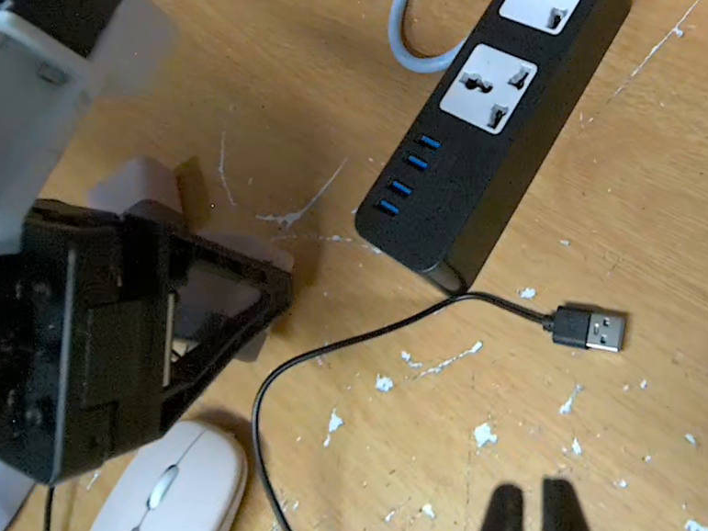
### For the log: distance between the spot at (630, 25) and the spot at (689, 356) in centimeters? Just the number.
14.4

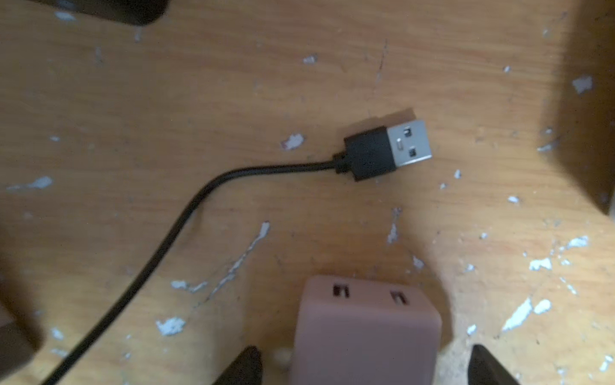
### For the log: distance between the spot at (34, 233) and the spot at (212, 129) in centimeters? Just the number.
5.9

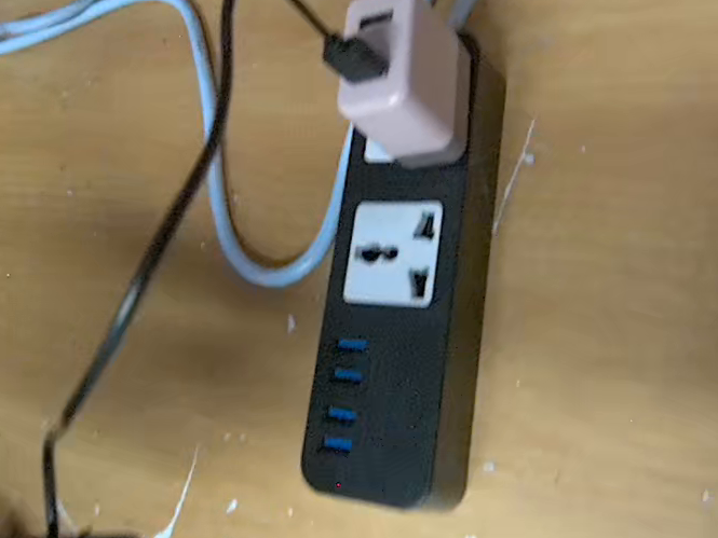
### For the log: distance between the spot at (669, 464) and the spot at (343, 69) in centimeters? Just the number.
15.1

